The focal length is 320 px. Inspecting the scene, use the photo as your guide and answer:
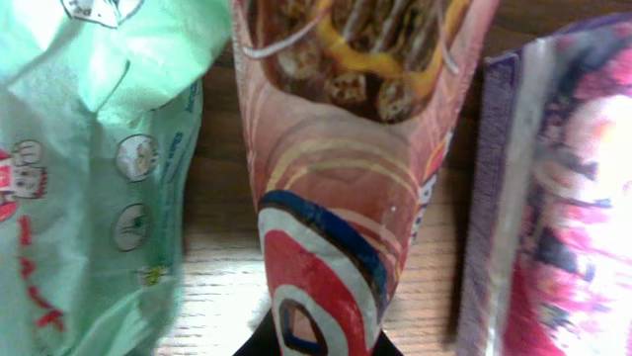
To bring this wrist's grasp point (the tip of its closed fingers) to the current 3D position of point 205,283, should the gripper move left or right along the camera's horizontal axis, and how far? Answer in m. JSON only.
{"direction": "left", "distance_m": 0.037}

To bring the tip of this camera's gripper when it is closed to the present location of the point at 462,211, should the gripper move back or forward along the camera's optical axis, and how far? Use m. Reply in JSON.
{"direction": "forward", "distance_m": 0.019}

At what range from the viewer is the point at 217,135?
0.317 ft

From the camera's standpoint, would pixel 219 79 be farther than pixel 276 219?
Yes

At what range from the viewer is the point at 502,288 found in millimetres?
89

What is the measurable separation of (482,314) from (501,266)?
2.0cm

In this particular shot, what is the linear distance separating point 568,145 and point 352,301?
2.27 inches

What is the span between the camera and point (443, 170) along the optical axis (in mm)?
110

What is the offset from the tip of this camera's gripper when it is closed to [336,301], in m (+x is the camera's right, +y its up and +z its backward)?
(0.005, 0.008, 0.029)

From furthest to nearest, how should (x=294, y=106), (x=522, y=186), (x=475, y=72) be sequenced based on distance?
1. (x=475, y=72)
2. (x=522, y=186)
3. (x=294, y=106)

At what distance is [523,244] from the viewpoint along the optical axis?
0.08 m

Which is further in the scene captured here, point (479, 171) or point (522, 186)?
point (479, 171)

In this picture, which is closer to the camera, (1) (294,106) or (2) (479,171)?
(1) (294,106)

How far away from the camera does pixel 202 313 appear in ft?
0.36

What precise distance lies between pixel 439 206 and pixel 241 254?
0.07m

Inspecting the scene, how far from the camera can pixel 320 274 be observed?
0.07 meters

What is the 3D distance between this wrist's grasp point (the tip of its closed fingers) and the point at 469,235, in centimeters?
5.6

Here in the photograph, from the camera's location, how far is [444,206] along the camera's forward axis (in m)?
0.11

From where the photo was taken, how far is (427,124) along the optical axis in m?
0.06

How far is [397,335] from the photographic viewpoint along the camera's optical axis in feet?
0.41

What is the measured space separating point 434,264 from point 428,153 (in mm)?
66

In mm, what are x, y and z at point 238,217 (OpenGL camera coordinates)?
(-26, -12, -103)

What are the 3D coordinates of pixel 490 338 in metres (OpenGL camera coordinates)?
(0.051, -0.048, -0.095)

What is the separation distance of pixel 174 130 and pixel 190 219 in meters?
0.03

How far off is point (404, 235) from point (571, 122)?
4.4 cm

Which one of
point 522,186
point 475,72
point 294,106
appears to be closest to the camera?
point 294,106

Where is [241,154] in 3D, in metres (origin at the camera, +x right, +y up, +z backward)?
(-0.024, 0.007, -0.099)
